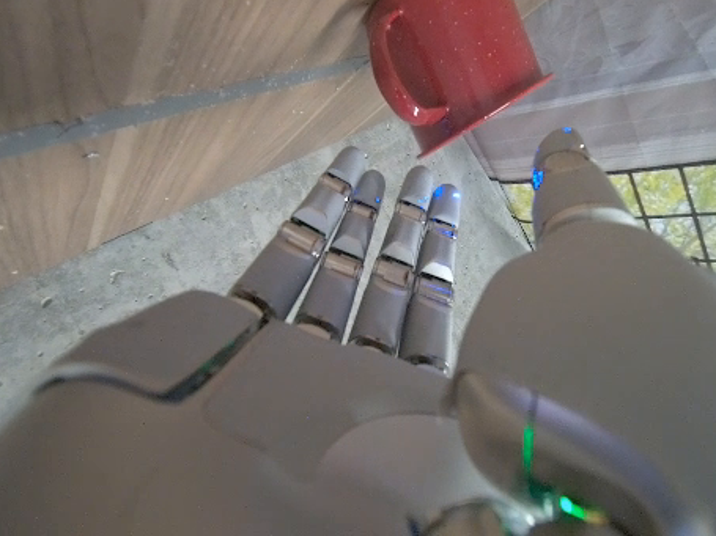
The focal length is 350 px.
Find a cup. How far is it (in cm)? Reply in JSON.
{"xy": [447, 52], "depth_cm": 17.3}
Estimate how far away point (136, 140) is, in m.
0.18
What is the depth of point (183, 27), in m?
0.12
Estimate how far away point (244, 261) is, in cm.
39.7
